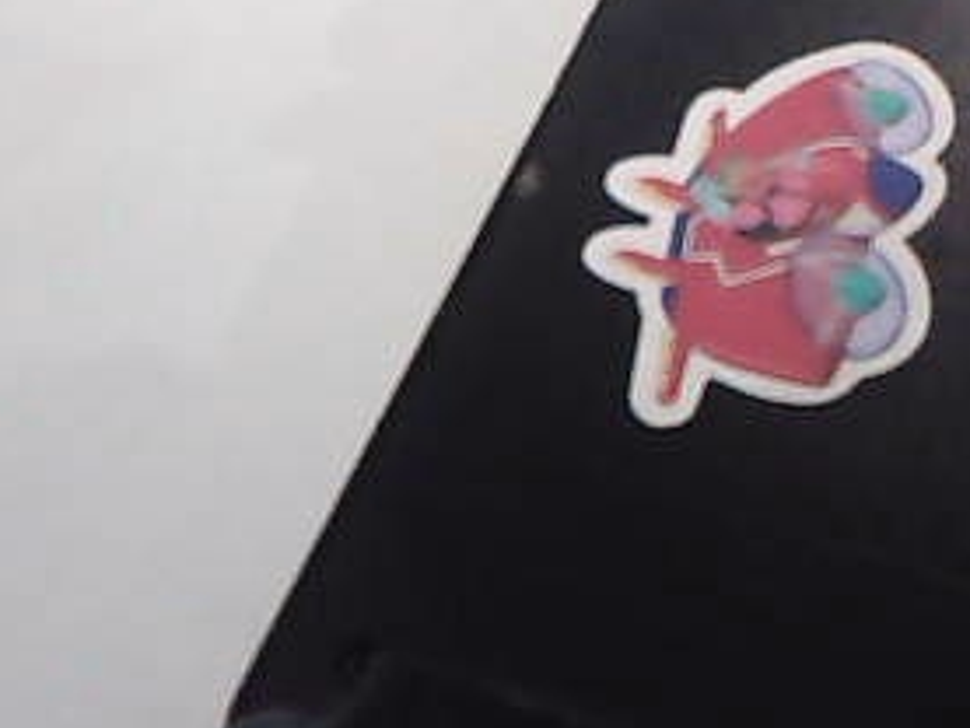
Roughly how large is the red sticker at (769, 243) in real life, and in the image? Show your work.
True size ≈ 3.4 cm
Edges: (629, 289), (942, 187)
Size in pixels = √((942 - 629)² + (289 - 187)²) = 329 px
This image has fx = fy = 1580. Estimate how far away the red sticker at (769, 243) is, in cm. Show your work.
Depth = focal length · true size / size in pixels = 1580 · 3.4 / 329 = 16.3 cm
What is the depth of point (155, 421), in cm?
17.4
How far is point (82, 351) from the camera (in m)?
0.18
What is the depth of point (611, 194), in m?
0.16
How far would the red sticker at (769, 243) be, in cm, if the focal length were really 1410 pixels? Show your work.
Depth = focal length · true size / size in pixels = 1410 · 3.4 / 329 = 14.6 cm
